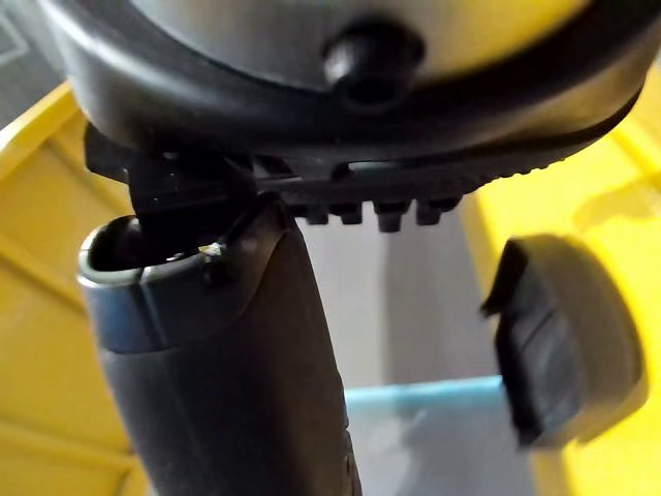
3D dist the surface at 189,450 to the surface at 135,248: 4.2 centimetres
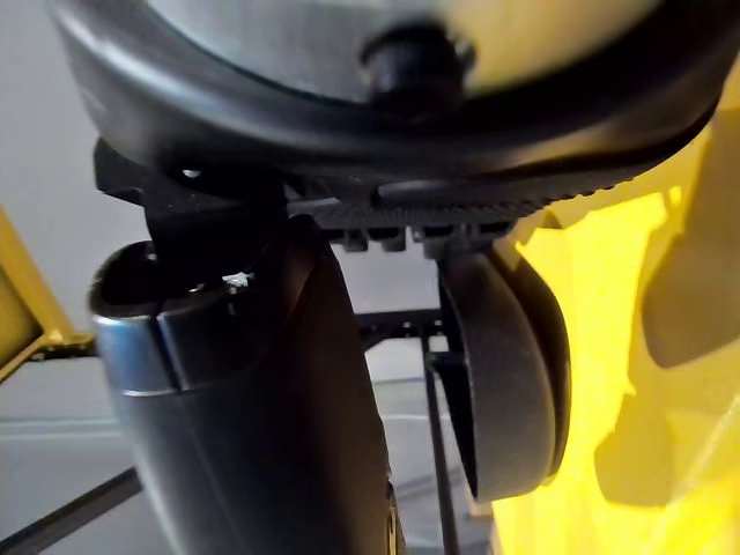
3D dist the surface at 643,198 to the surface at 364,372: 12.1 centimetres
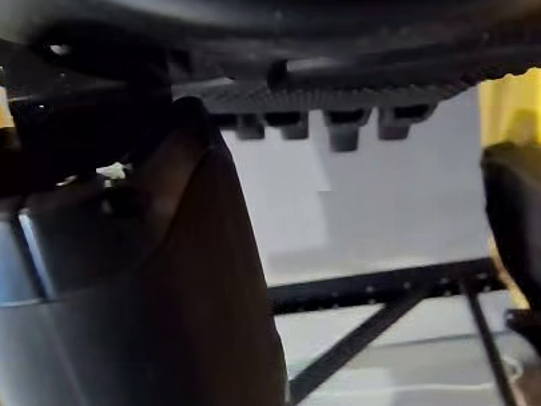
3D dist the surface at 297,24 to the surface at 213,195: 3.2 centimetres
